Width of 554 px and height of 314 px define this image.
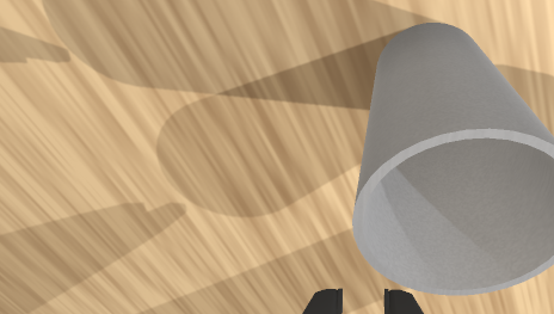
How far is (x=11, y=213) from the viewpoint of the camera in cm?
30.3

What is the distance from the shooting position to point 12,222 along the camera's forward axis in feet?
1.010

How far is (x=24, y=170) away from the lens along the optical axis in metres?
0.279

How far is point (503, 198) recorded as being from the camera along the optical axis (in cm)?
16.7

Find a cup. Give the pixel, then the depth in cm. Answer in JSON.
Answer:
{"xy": [461, 188], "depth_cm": 18.3}

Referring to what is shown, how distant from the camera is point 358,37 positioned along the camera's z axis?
0.202m

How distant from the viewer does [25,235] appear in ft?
1.031

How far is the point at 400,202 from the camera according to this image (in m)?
0.177

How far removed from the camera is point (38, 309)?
14.29 inches

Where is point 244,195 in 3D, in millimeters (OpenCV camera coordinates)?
(-16, 20, 271)
